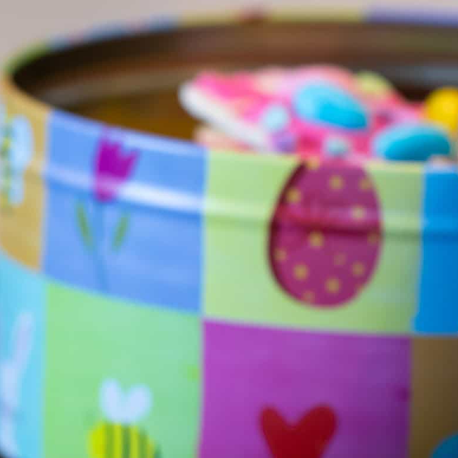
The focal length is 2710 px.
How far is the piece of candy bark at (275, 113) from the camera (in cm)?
84.4
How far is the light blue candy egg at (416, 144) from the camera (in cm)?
80.3
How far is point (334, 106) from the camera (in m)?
0.843
